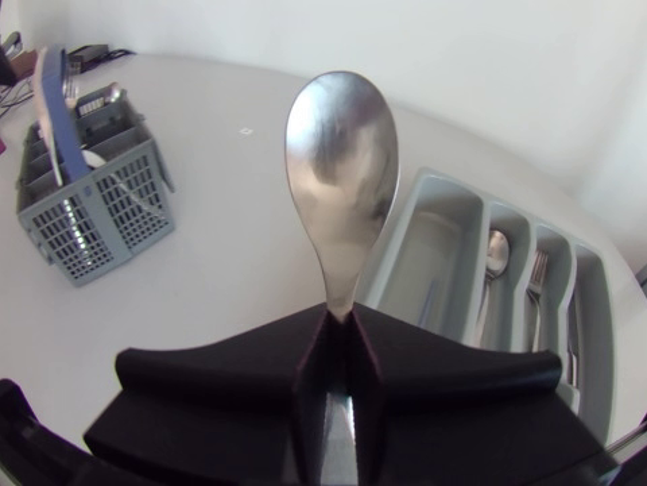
**Question:** Which of the fork at (537, 280) and the point at (138, 211) is the camera farther from?
**Answer:** the fork at (537, 280)

**Question:** How far away does the point at (123, 112) sit from the point where this was shot?
**Answer:** 12.1 inches

**Question:** Compute the depth of the point at (295, 263) in camera coordinates.
**Answer:** 12.1 inches

**Question:** Could you figure out which of the point at (581, 366) and the point at (449, 19) is farther away?
**Answer:** the point at (449, 19)

